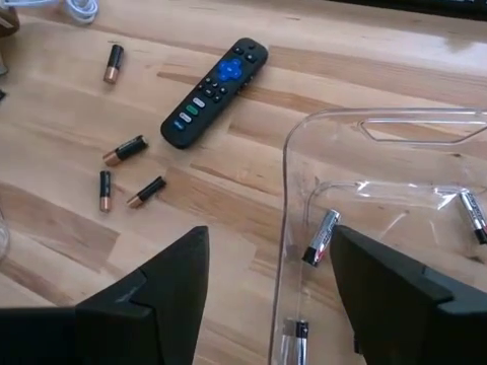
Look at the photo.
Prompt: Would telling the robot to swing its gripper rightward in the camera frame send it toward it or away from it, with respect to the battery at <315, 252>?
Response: Toward it

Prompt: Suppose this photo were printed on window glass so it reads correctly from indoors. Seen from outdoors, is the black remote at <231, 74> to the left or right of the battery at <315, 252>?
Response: Right

